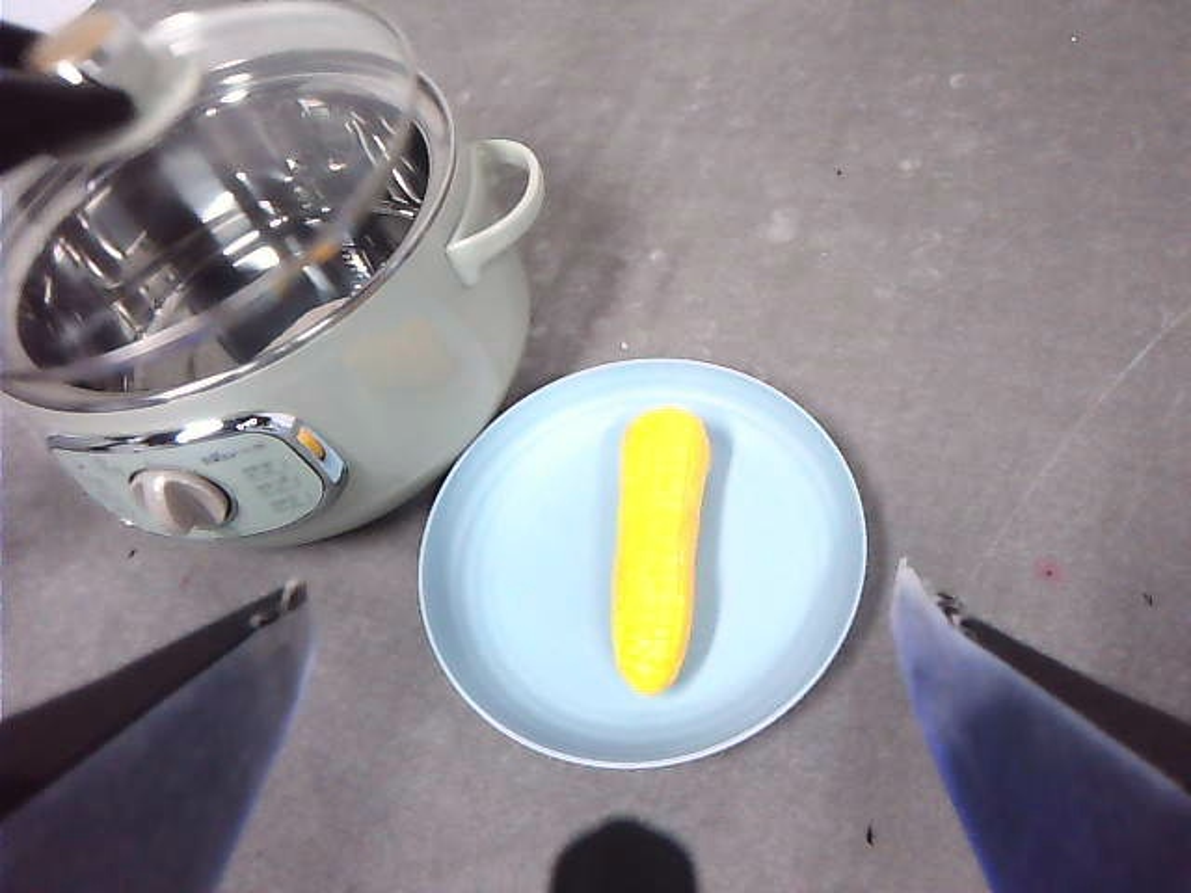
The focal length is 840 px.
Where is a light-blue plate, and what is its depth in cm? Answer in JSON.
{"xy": [518, 540], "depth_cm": 40.6}
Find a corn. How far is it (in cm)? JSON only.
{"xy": [663, 447], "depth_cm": 37.7}
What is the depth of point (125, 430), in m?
0.332
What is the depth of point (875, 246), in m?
0.472
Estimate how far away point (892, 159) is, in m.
0.508
